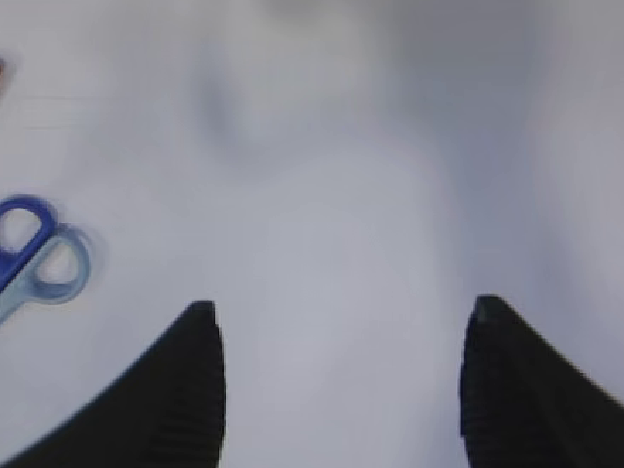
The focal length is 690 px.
The distance from the camera to the spot at [164, 119] comes out to 12.2in.
Seen from the camera, the spot at [587, 115] lies at a depth of 11.6in.
Relative to the camera, the spot at [237, 118] sits at a depth of 12.1in.
